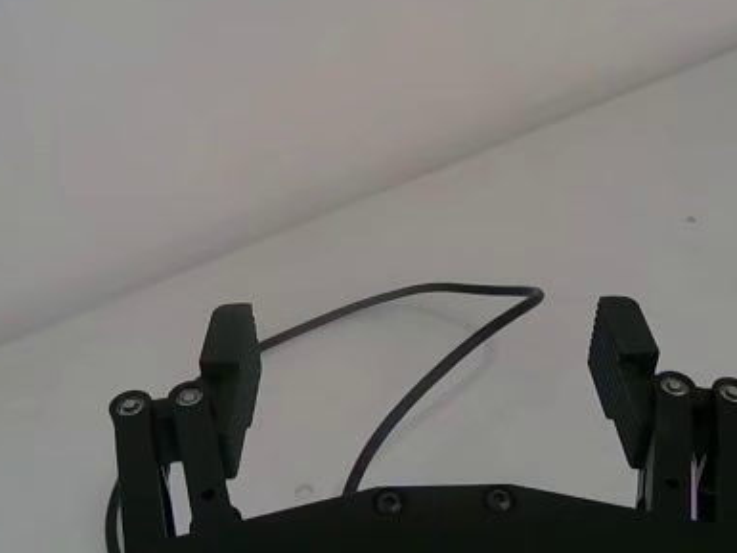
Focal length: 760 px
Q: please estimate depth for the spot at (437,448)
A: Somewhere near 14.7 inches.
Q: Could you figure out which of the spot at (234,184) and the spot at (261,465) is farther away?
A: the spot at (234,184)
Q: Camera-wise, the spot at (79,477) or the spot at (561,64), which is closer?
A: That would be the spot at (79,477).
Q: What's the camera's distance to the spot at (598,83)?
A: Approximately 23.4 inches.
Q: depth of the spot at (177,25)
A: Depth: 17.7 inches.
